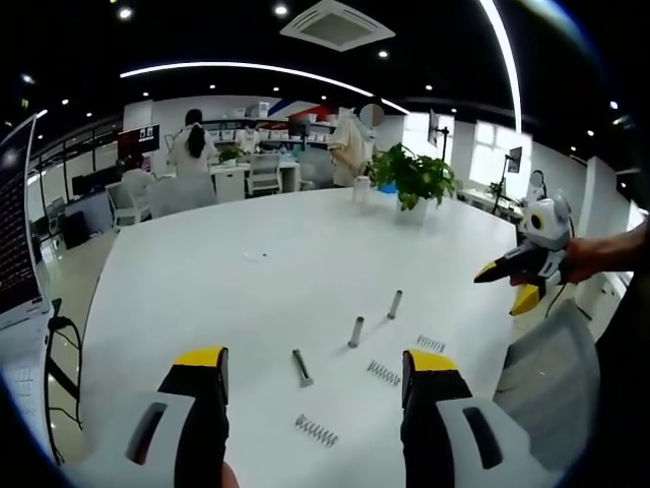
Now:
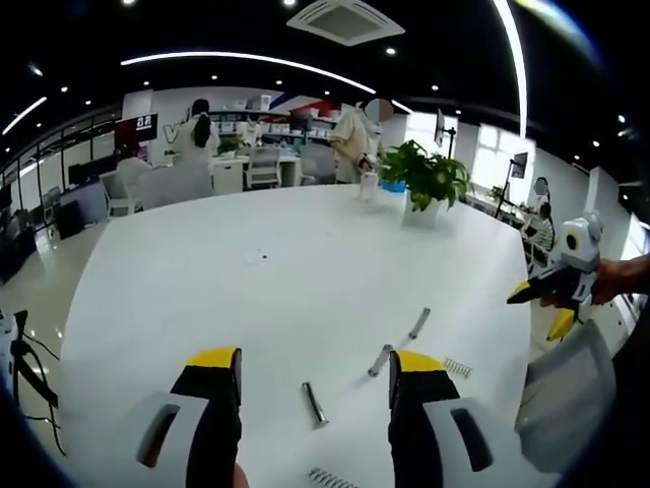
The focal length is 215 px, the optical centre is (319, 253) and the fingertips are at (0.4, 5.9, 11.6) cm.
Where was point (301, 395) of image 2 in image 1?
[292, 360]
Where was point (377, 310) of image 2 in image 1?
[360, 295]
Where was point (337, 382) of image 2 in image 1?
[322, 351]
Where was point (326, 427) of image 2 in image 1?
[311, 385]
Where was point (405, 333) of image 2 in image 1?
[384, 314]
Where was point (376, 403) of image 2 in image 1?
[354, 368]
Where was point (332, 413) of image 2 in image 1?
[317, 374]
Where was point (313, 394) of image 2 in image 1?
[302, 359]
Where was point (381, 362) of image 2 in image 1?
[357, 334]
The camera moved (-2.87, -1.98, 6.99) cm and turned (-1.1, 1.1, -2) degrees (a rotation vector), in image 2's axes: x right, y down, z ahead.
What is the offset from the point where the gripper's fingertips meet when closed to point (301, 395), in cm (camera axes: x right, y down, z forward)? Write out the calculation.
Match in image 1: (292, 360)
Lens distortion: too large to triangulate
Depth: about 21.2 cm
Right of the camera: about -2.2 cm
Down from the camera: about 16.7 cm
Offset = (right, down, depth) - fingertips = (-2.2, 16.7, 21.2) - (0.4, 5.9, 11.6) = (-2.6, 10.8, 9.6) cm
Between the fingers? no
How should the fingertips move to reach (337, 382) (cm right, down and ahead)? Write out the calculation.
Match in image 1: (322, 351)
Lens distortion: too large to triangulate
Depth: about 23.3 cm
Right of the camera: about 2.2 cm
Down from the camera: about 16.0 cm
Offset = (right, down, depth) - fingertips = (2.2, 16.0, 23.3) - (0.4, 5.9, 11.6) = (1.8, 10.1, 11.7) cm
Between the fingers? no
